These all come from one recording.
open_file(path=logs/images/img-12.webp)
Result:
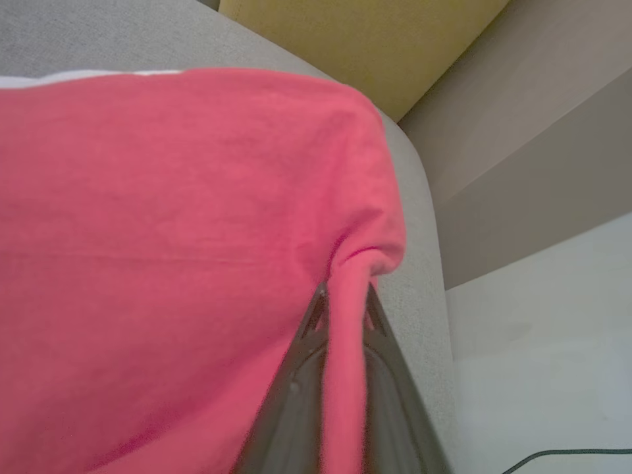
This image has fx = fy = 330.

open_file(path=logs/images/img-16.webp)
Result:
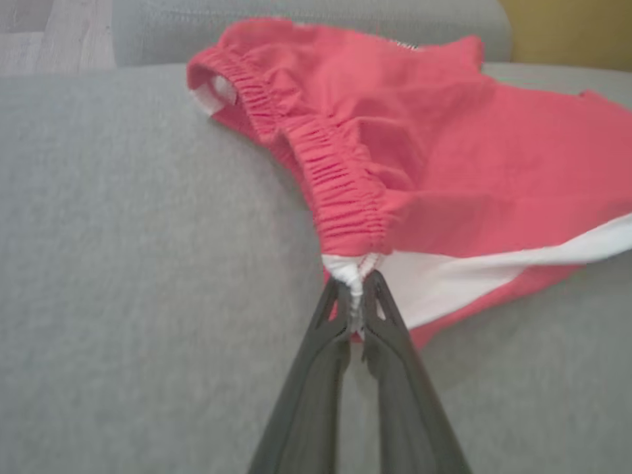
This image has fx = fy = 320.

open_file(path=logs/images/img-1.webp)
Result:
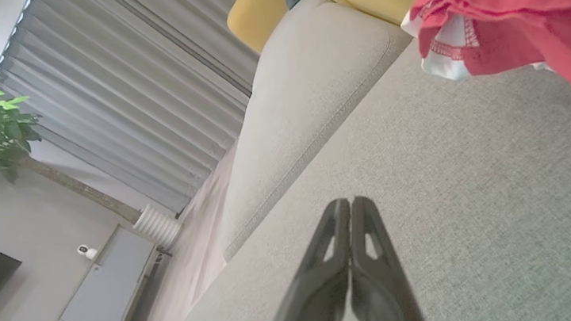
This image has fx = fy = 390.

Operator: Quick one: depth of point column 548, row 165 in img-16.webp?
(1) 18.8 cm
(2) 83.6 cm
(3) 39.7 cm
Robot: (1) 18.8 cm
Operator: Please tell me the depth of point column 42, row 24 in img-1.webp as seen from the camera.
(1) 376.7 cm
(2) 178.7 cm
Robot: (1) 376.7 cm
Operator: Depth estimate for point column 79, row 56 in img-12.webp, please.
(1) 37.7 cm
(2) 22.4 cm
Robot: (2) 22.4 cm
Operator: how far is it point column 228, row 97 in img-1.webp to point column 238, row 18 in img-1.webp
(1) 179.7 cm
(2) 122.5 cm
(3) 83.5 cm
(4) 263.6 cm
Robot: (2) 122.5 cm
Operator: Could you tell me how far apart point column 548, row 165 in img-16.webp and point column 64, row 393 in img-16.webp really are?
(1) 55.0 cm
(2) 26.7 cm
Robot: (2) 26.7 cm
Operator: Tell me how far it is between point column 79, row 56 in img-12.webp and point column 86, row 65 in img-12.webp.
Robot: 0.7 cm
